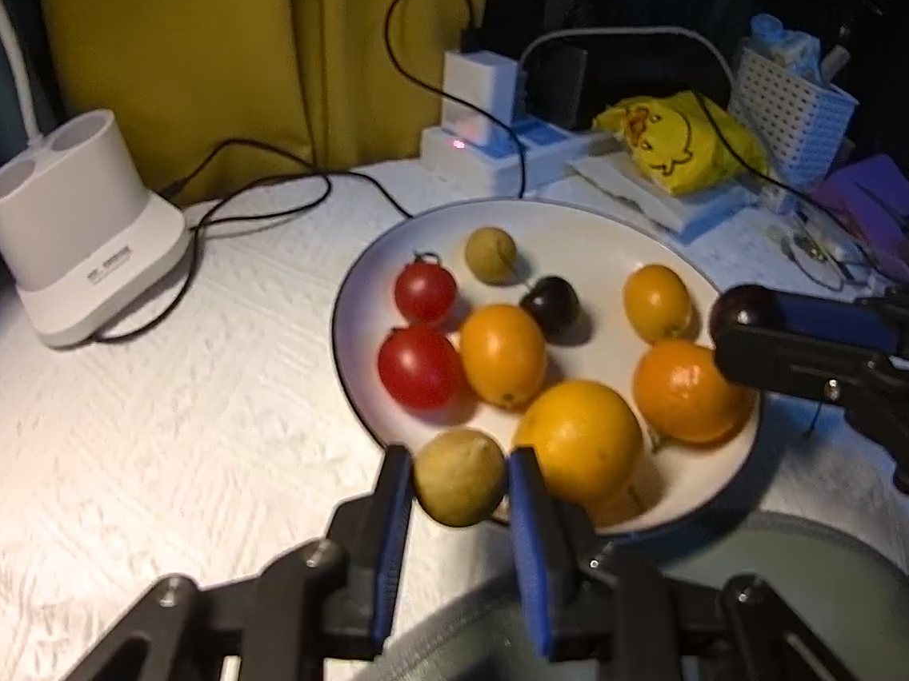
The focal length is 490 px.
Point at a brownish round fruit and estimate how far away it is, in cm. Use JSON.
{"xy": [461, 476], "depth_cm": 10.9}
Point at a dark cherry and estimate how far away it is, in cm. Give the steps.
Pixel: (550, 304)
Endpoints: (534, 283), (570, 324)
Size in pixels = √((570 - 534)² + (324 - 283)²) = 55 px
Actual size ≈ 2.3 cm
Depth = focal length · actual size / size in pixels = 490 · 2.3 / 55 = 20.5 cm
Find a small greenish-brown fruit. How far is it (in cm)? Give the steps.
Pixel: (490, 254)
Endpoints: (491, 226), (491, 286)
Size in pixels = 286 - 226 = 60 px
Actual size ≈ 2.8 cm
Depth = focal length · actual size / size in pixels = 490 · 2.8 / 60 = 22.9 cm
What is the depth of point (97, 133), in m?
0.183
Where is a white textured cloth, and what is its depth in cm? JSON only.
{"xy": [101, 432], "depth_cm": 16.0}
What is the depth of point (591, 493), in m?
0.133
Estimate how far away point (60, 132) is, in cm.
18.4
